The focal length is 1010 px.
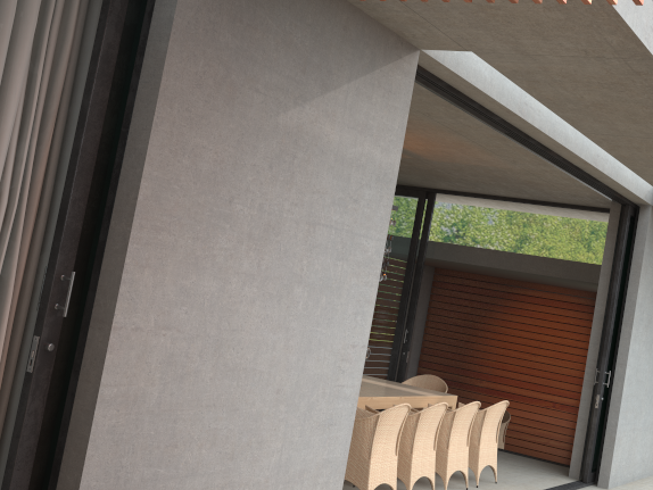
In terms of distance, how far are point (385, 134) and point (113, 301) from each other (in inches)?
89.4

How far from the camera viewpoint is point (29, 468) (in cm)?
432

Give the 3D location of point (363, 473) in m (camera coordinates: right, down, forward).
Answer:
(0.30, 1.80, 8.03)

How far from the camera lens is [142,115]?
4.39 meters

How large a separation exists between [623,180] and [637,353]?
2422mm

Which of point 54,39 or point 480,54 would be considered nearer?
point 54,39

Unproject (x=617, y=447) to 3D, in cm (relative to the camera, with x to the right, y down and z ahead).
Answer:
(332, 231, 1134)

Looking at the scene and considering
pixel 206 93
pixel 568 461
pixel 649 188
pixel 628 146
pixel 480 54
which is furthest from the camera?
pixel 568 461

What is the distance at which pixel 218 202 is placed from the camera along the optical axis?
15.7ft

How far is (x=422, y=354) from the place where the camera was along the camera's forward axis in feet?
57.7

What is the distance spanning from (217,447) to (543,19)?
107 inches

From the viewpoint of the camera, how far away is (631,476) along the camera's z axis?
12075 mm

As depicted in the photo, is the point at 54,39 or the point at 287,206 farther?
the point at 287,206

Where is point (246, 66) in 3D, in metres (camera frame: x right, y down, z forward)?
(-0.38, -0.85, 4.82)

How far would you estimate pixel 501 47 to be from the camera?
229 inches

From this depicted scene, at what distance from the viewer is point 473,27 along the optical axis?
18.1 ft

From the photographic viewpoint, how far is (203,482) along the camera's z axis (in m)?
4.98

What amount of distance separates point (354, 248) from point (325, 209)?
1.35 ft

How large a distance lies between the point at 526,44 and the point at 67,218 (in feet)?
9.17

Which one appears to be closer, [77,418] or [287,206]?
[77,418]

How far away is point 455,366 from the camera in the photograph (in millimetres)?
17232

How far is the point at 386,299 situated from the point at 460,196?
179 centimetres

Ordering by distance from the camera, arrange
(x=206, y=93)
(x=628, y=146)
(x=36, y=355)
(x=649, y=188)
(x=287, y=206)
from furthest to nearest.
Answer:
(x=649, y=188) > (x=628, y=146) > (x=287, y=206) > (x=206, y=93) > (x=36, y=355)
